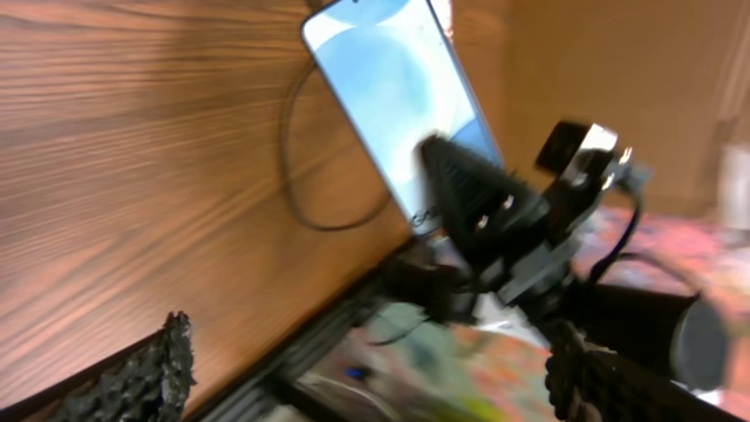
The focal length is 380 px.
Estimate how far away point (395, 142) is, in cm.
24.1
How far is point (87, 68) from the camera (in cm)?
26.5
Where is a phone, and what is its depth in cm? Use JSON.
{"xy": [379, 45], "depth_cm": 22.1}
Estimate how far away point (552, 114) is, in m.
0.909
